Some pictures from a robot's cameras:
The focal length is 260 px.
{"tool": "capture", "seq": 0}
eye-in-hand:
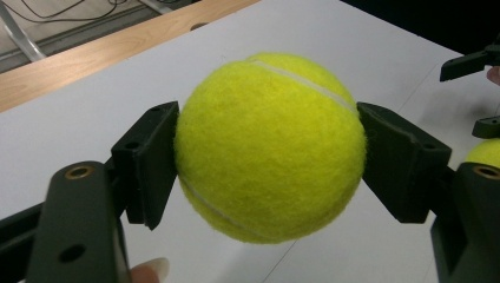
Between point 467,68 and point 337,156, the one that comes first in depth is point 337,156.
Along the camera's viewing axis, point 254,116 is 7.7 cm out.
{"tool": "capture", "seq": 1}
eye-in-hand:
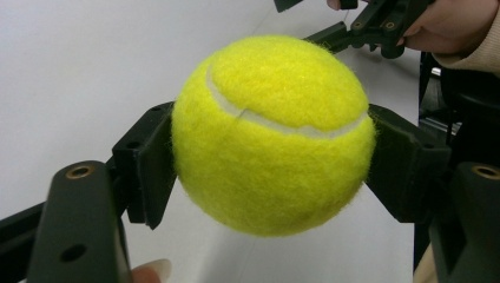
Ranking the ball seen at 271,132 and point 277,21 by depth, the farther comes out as point 277,21.
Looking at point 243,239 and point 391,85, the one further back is point 391,85.
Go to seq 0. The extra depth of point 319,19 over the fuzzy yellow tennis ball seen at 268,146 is 37.9 cm.
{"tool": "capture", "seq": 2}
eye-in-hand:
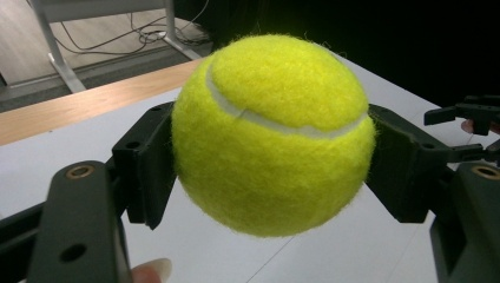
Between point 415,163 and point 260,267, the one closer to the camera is point 415,163.
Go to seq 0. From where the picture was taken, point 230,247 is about 20.3 cm away.
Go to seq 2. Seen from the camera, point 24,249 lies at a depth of 6.4 cm.
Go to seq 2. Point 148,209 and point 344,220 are 27.1 cm apart.
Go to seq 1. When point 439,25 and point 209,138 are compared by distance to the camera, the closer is point 209,138.
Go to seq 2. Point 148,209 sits 8.0 cm from the camera.
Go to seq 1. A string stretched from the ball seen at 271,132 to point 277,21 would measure 30.5 cm.
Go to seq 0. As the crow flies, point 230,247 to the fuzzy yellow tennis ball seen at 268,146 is 15.4 cm.
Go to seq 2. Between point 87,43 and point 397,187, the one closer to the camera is point 397,187.
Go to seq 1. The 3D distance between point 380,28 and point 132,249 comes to 23.6 cm.
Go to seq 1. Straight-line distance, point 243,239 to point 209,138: 12.0 cm.
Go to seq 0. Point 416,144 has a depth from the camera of 7.6 cm.
